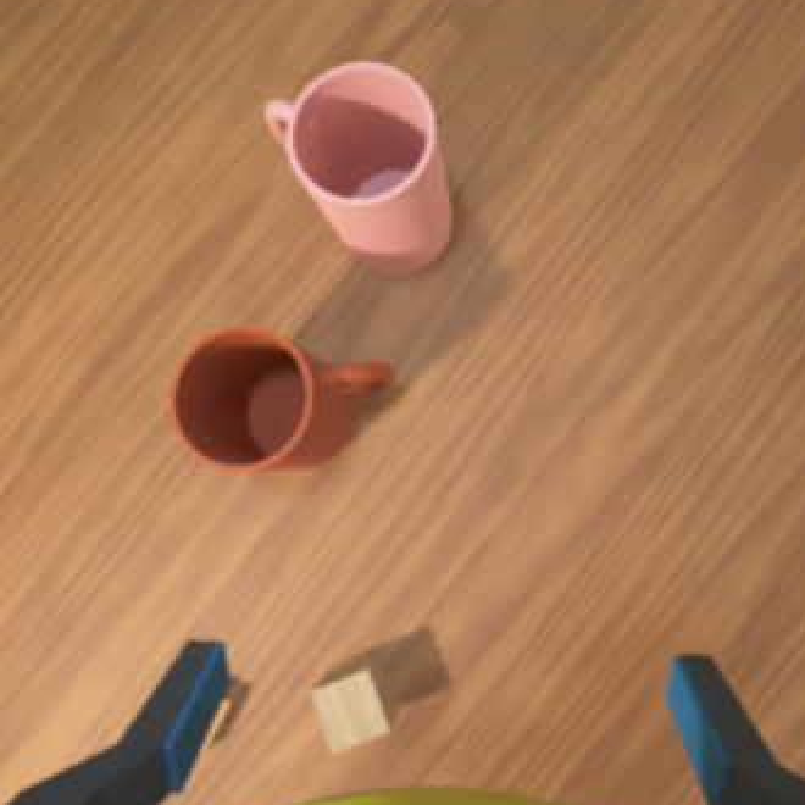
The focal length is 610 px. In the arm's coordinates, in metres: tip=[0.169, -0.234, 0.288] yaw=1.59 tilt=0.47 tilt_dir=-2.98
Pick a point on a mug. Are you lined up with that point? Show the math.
Mug: at (264, 401)
Where the gripper would land: (481, 532)
Offset right in the picture ≈ -0.145 m
Offset up in the picture ≈ 0.082 m
Picture right, in the arm's axes = (cos(yaw), sin(yaw)) = (cos(1.59), sin(1.59)) = (-0.019, 1.000)
Picture up, in the arm's axes = (-sin(yaw), cos(yaw)) = (-1.000, -0.019)
Move = offset right · picture right + offset up · picture up = -0.145 · (-0.019, 1.000) + 0.082 · (-1.000, -0.019) = (-0.079, -0.147) m
Goal = tip + move = (0.169, -0.234) + (-0.079, -0.147) = (0.090, -0.381) m
Length of the move = √((-0.079)² + (-0.147)²) = 0.167 m
Lined up (within 0.02 m)? 0.167 ≥ 0.02, so no
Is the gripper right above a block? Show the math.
Block: at (354, 703)
Where the gripper would land: (481, 532)
Offset right in the picture ≈ -0.070 m
Offset up in the picture ≈ -0.095 m
Picture right, in the arm's axes = (cos(yaw), sin(yaw)) = (cos(1.59), sin(1.59)) = (-0.019, 1.000)
Picture up, in the arm's axes = (-sin(yaw), cos(yaw)) = (-1.000, -0.019)
Move = offset right · picture right + offset up · picture up = -0.070 · (-0.019, 1.000) + (-0.095) · (-1.000, -0.019) = (0.096, -0.068) m
Goal = tip + move = (0.169, -0.234) + (0.096, -0.068) = (0.265, -0.302) m
Length of the move = √(0.096² + (-0.068)²) = 0.118 m
Lined up (within 0.02 m)? 0.118 ≥ 0.02, so no
